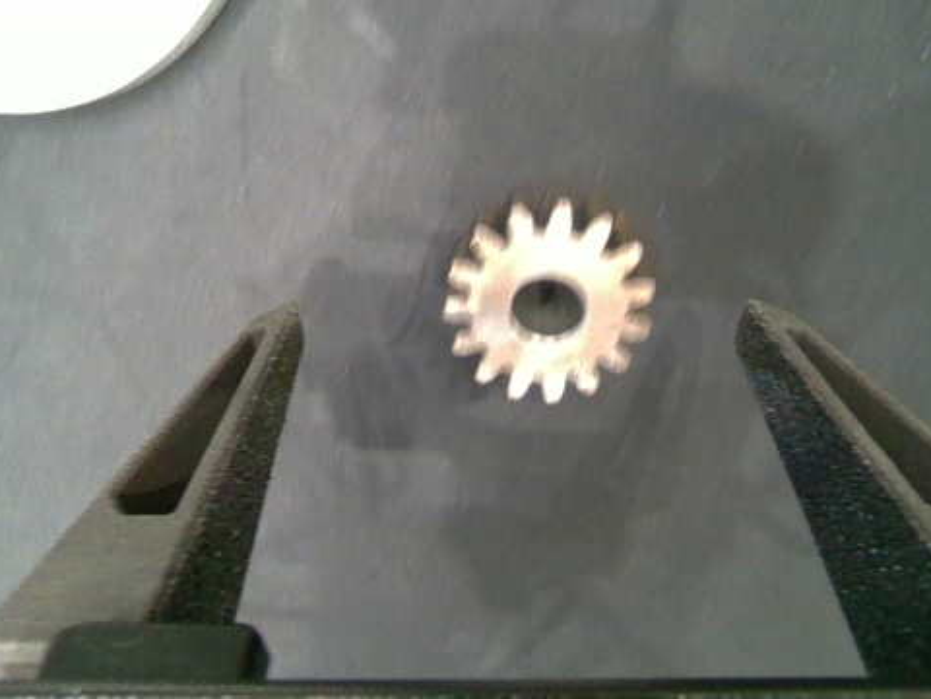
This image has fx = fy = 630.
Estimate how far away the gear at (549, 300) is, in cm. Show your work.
Actual size ≈ 3.9 cm
Opposite edges: (540, 382), (561, 199)
Apparent size = √((561 − 540)² + (382 − 199)²) = 184 px
Depth = focal length × actual size ÷ apparent size = 630 × 3.9 ÷ 184 = 13.4 cm
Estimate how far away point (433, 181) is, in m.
0.143
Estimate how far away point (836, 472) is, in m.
0.090
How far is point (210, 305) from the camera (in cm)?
16.4
